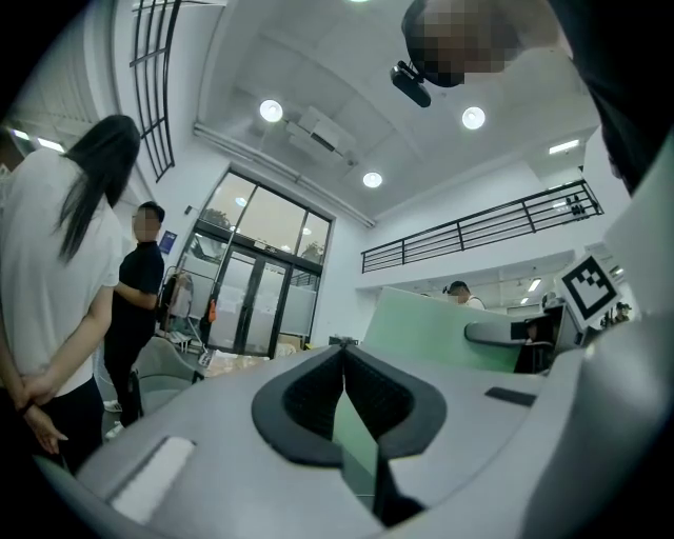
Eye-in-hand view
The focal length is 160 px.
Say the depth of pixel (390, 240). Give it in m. 4.358 meters
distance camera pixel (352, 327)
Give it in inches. 170.7 inches
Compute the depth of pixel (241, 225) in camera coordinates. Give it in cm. 332.1 centimeters
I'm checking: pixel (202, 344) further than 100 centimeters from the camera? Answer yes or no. yes
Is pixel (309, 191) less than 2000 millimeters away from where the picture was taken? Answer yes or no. no
